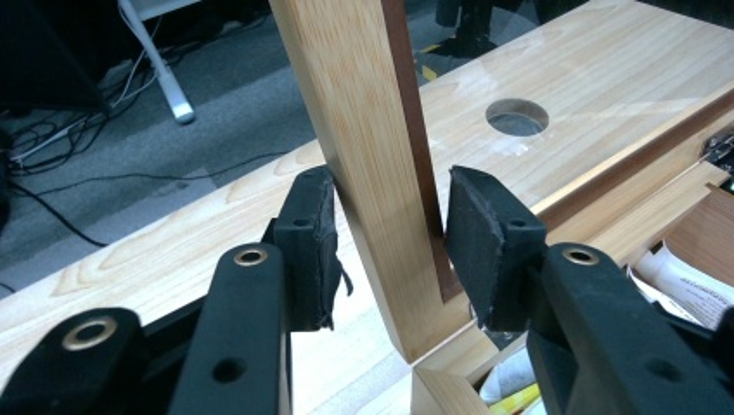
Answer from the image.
- the point at (286, 184) camera depth: 11.2 inches
- the point at (42, 379) camera depth: 1.9 inches
- the point at (144, 125) camera depth: 56.8 inches
- the point at (371, 68) camera depth: 3.1 inches
- the point at (695, 185) camera depth: 6.3 inches
- the point at (442, 376) camera depth: 4.8 inches
- camera range to the point at (182, 139): 54.0 inches
